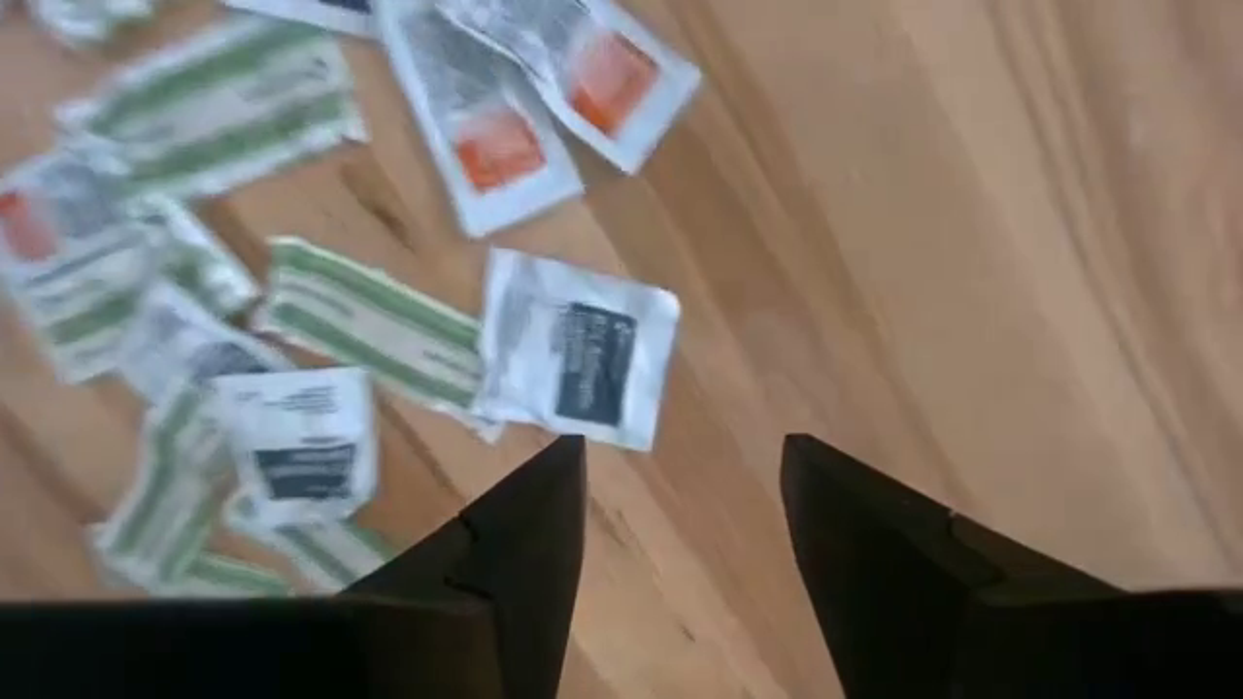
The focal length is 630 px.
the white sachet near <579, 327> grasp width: 2.2 in
